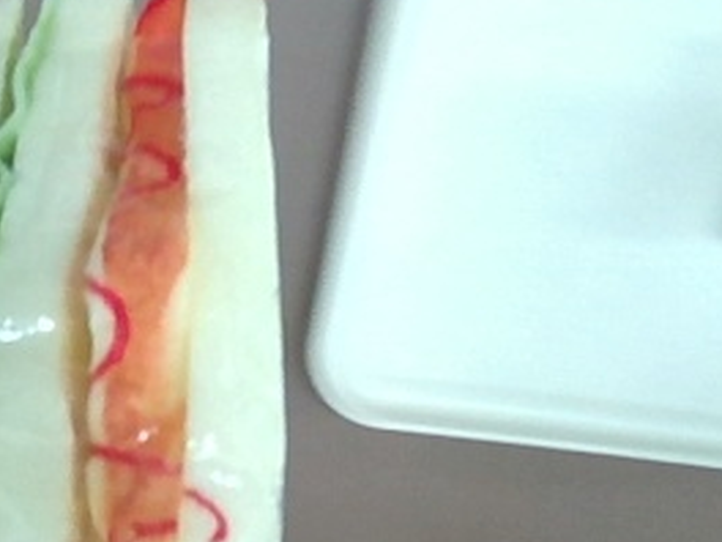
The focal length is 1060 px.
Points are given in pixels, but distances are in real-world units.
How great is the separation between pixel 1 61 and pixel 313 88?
0.26 metres

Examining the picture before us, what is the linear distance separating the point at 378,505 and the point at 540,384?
8.3 centimetres

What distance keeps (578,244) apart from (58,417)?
34.6 cm

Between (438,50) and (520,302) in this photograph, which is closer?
(438,50)

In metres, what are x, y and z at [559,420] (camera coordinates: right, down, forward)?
(0.081, 0.062, 0.454)

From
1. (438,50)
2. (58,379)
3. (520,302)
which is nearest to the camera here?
(58,379)

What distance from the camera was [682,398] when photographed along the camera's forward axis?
462 mm

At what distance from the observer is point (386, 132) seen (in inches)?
15.82

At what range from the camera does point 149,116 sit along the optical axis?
0.13 metres

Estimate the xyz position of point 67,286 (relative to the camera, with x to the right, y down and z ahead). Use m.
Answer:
(-0.032, 0.002, 0.113)

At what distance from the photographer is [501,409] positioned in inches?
17.59

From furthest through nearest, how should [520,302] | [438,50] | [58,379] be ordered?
[520,302], [438,50], [58,379]

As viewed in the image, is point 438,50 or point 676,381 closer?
point 438,50

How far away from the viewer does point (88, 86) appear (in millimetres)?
134

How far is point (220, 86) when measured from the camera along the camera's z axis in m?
0.14

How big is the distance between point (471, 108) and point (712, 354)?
0.491 ft

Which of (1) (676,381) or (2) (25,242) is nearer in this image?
(2) (25,242)

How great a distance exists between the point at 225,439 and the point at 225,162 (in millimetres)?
35

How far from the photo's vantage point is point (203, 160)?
0.13 metres

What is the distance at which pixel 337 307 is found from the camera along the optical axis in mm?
419

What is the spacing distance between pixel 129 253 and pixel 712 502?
418 mm

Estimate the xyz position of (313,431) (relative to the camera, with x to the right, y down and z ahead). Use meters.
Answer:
(-0.020, 0.065, 0.434)

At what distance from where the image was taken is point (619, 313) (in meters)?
0.44
